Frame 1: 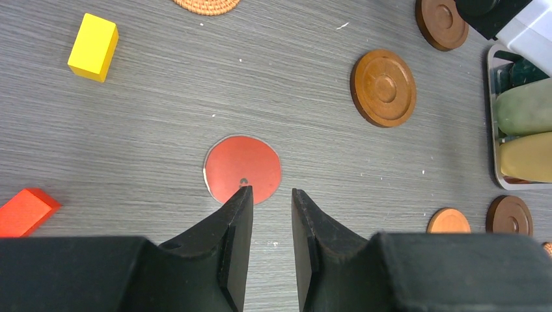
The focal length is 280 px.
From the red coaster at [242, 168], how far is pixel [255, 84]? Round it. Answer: 10 cm.
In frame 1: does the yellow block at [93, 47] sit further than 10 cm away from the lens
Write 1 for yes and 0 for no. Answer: 1
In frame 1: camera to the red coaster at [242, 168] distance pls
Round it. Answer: 31 cm.
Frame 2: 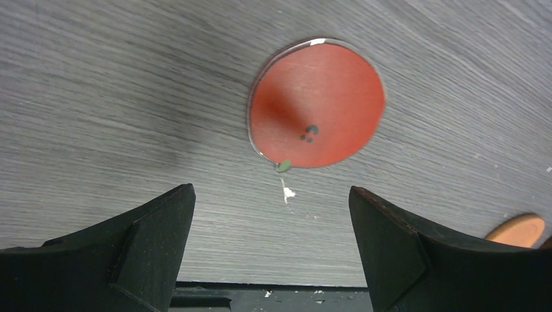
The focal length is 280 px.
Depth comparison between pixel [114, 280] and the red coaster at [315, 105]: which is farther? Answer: The red coaster at [315, 105].
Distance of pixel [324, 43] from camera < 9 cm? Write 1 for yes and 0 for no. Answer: 0
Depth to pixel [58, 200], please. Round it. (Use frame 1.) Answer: 25 cm.
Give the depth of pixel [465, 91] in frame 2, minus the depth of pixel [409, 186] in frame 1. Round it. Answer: -21 cm.
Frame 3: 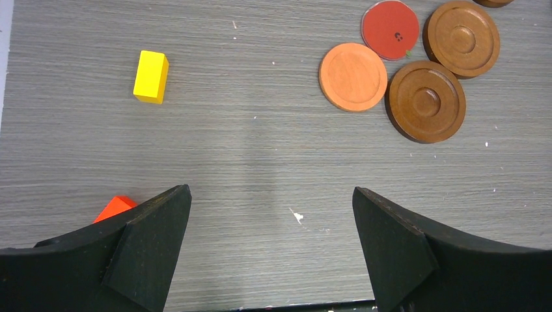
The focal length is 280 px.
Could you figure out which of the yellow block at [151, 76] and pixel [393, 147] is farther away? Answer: Pixel [393, 147].
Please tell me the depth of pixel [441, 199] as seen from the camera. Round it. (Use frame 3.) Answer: 36 cm.
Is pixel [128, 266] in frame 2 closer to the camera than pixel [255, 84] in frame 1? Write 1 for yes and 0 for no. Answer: 1
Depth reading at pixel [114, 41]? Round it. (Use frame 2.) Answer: 12 cm.
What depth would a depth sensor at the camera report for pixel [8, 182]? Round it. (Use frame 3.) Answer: 29 cm.
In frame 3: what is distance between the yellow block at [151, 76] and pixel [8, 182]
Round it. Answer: 19 cm.
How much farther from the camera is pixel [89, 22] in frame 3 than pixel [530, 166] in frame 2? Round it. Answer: 5 cm.
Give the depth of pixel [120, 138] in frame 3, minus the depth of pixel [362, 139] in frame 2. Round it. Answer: 12 cm.
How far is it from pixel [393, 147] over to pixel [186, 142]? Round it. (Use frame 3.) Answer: 25 cm.
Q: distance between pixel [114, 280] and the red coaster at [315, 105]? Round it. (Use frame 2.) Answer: 13 cm.
